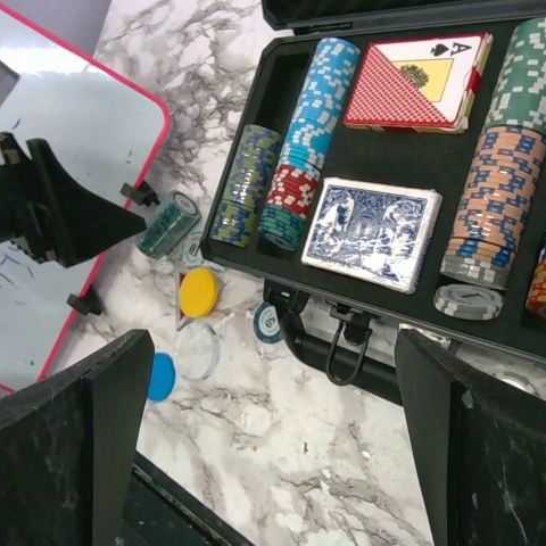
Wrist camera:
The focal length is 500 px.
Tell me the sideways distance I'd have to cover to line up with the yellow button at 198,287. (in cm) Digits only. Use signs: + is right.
-8.7
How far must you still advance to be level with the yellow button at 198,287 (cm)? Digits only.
22.4
